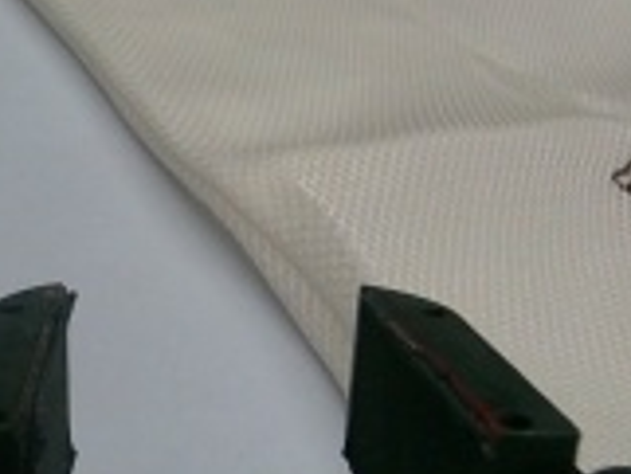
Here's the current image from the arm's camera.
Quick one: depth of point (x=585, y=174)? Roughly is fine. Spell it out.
three hundred forty-four millimetres
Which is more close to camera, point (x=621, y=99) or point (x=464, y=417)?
point (x=464, y=417)
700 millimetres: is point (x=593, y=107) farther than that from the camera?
nope
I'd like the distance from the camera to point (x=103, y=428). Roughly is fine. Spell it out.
two hundred three millimetres
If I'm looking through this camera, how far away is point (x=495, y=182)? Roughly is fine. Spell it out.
three hundred twenty millimetres
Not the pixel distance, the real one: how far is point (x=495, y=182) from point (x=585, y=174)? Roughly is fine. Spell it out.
forty-three millimetres
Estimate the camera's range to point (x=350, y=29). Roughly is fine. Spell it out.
four hundred thirteen millimetres
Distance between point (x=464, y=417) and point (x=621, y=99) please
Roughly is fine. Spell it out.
three hundred forty-three millimetres
